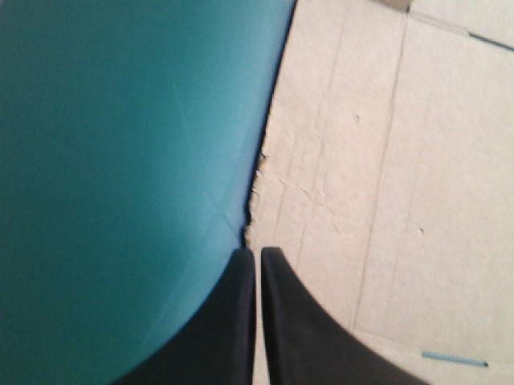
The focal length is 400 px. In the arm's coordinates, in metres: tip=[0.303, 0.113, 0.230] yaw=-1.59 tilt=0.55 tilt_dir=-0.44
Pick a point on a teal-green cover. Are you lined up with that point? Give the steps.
Teal-green cover: at (134, 100)
Spot straight below the gripper: (199, 248)
Gap right in the image ≈ -0.046 m
Gap up in the image ≈ 0.109 m
Image right, in the arm's axes = (cos(yaw), sin(yaw)) = (cos(-1.59), sin(-1.59)) = (-0.019, -1.000)
Image up, in the arm's axes = (-sin(yaw), cos(yaw)) = (1.000, -0.019)
Move = gap right * image right + gap up * image up = -0.046 * (-0.019, -1.000) + 0.109 * (1.000, -0.019) = (0.110, 0.044) m
New position = tip + move = (0.303, 0.113) + (0.110, 0.044) = (0.413, 0.157) m
Distance to move = sqrt(0.110^2 + 0.044^2) = 0.118 m
Lined up (within 0.02 m)? 0.118 >= 0.02, so no
